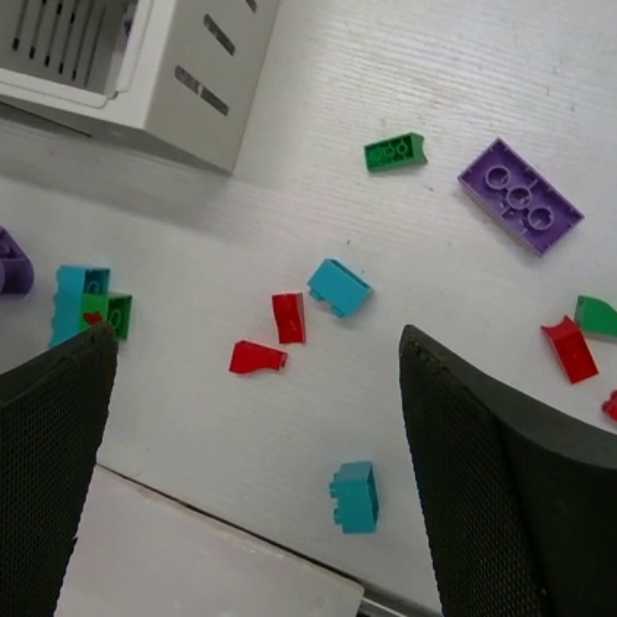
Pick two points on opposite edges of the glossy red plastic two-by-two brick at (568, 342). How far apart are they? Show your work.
True span ~ 3.5 cm
Opposite edges: (558, 324), (587, 377)
Apparent span = sqrt((587 - 558)**2 + (377 - 324)**2) = 60 px
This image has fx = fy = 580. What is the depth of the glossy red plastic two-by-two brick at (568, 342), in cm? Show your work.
Distance from the camera = focal length * true span / apparent span = 580 * 3.5 / 60 = 33.8 cm
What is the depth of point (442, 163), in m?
0.347
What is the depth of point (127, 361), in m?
0.399
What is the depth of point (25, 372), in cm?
10.8
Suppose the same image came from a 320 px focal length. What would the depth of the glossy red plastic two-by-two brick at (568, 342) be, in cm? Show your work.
Distance from the camera = focal length * true span / apparent span = 320 * 3.5 / 60 = 18.7 cm
